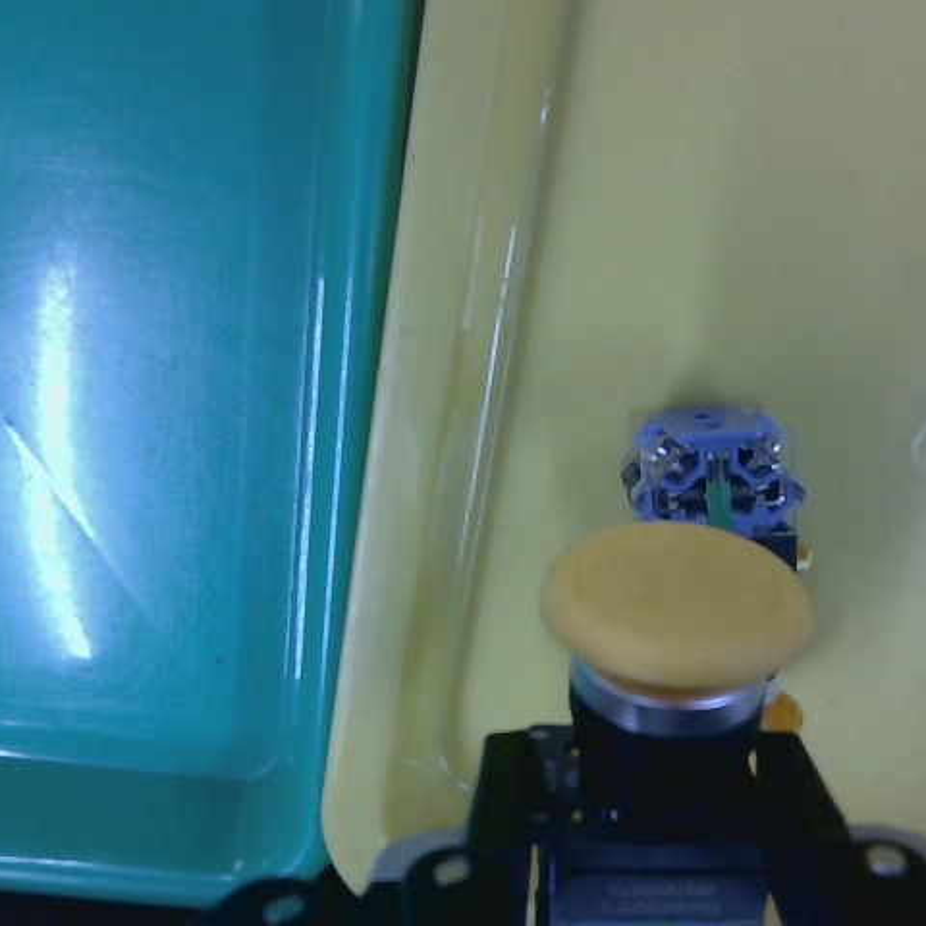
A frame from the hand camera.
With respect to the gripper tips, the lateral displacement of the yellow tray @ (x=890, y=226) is 5.9 centimetres right.
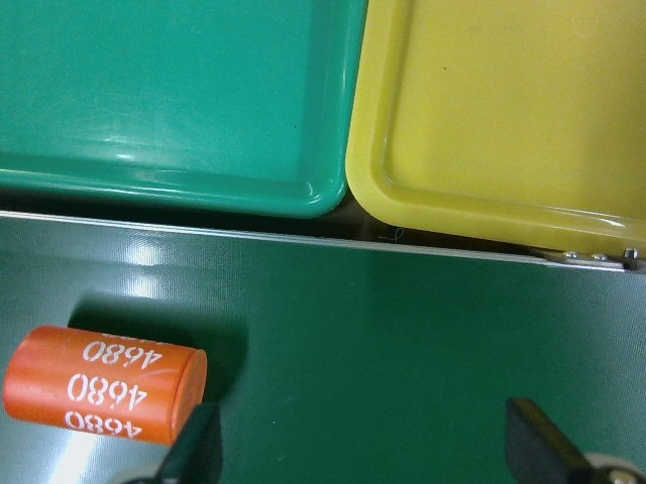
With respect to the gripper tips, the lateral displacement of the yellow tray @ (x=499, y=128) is 9.6 centimetres right.
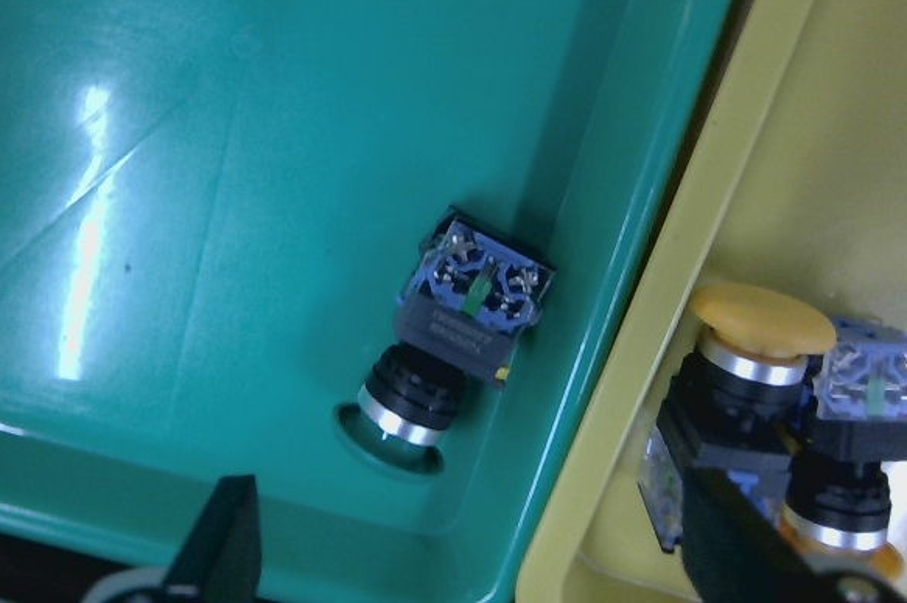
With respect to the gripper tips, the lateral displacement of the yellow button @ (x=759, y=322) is 8.3 centimetres right.
